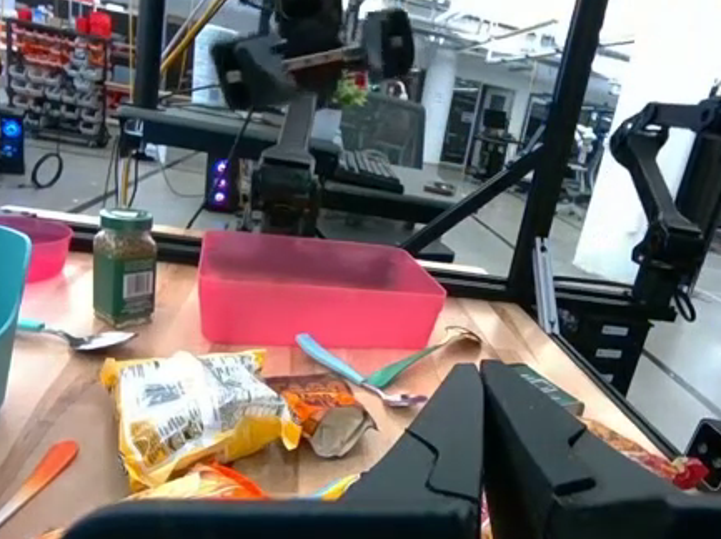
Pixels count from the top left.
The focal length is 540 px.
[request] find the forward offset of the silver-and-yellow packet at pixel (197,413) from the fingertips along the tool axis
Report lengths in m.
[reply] About 0.187 m.
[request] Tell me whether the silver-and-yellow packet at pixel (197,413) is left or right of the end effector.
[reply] Left.
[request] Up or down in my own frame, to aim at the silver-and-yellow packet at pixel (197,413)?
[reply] Down.
